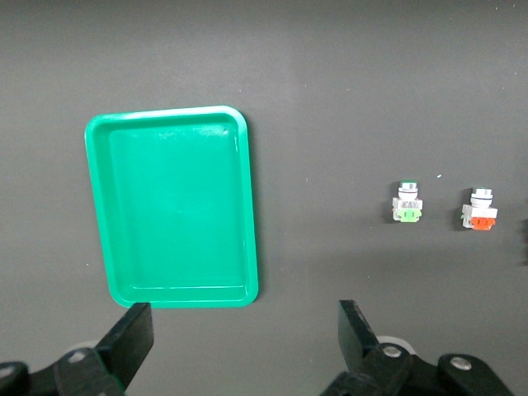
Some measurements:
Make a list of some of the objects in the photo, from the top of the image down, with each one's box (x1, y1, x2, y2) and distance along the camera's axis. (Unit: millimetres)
- green plastic tray: [85, 106, 258, 308], 541 mm
- white and green connector: [393, 180, 422, 223], 489 mm
- white and orange connector: [461, 188, 497, 231], 481 mm

